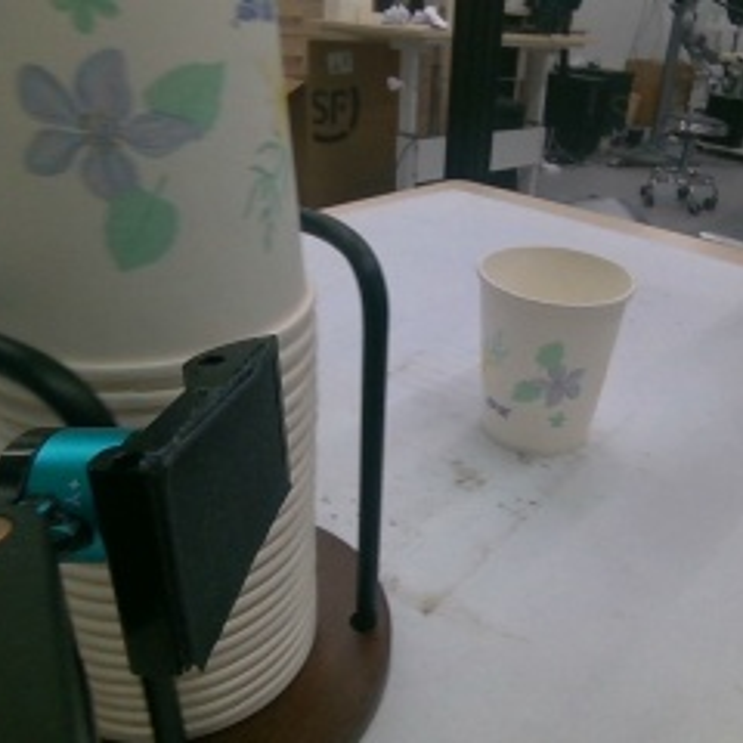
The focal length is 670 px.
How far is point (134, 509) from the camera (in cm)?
6.5
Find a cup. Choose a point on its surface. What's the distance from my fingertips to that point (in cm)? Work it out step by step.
Where the fingertips would meet: at (522, 415), depth ≈ 11.4 cm
Cup: at (568, 342), depth ≈ 27.7 cm
Ahead = object depth − fingertip depth = 27.7 − 11.4 = 16.3 cm
Right of the fingertips ≈ 3.3 cm
Down from the fingertips ≈ -1.9 cm
Straight-line distance = √(ahead² + right² + down²) = √(16.3² + 3.3² + (-1.9)²) = 16.7 cm
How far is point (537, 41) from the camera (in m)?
2.422
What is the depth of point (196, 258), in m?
0.117
